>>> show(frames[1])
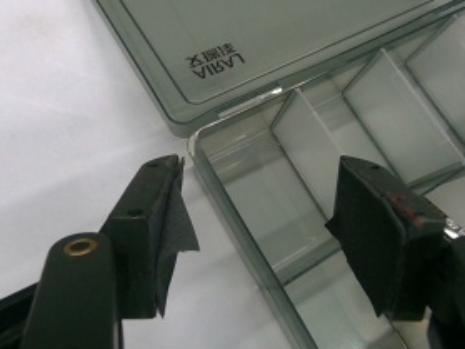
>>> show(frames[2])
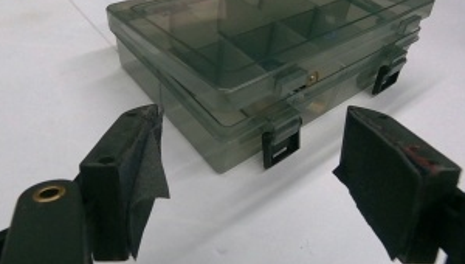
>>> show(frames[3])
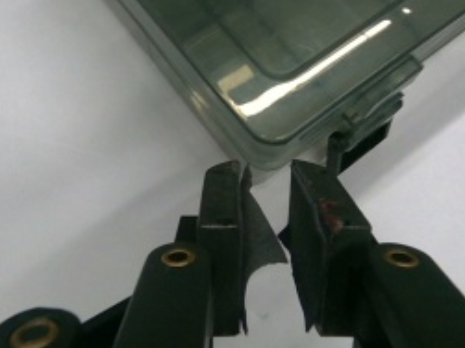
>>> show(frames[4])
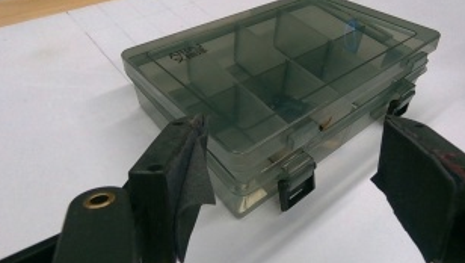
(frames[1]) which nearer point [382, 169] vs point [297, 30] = point [382, 169]
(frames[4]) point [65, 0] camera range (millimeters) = 408
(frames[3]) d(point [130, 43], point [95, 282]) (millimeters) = 92
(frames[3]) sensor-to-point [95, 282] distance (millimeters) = 134
